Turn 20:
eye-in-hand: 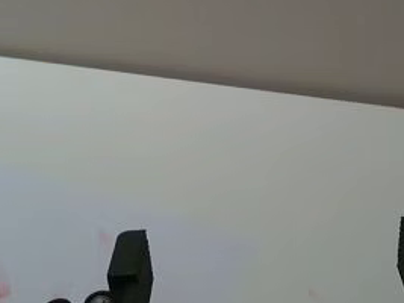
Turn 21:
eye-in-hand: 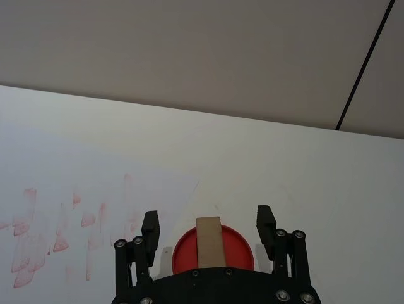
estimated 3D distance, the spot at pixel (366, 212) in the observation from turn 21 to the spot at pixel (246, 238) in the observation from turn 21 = 0.128 m.
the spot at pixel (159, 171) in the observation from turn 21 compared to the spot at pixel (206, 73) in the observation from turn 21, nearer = The spot at pixel (159, 171) in the observation from turn 21.
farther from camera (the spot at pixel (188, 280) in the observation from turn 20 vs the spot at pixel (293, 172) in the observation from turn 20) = The spot at pixel (293, 172) in the observation from turn 20.
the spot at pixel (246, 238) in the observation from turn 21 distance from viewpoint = 0.231 m.
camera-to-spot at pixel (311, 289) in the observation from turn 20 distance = 0.300 m.
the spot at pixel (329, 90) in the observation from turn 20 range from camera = 0.431 m.
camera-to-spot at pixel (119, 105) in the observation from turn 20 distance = 0.424 m.
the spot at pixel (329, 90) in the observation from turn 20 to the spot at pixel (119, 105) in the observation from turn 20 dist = 0.151 m.
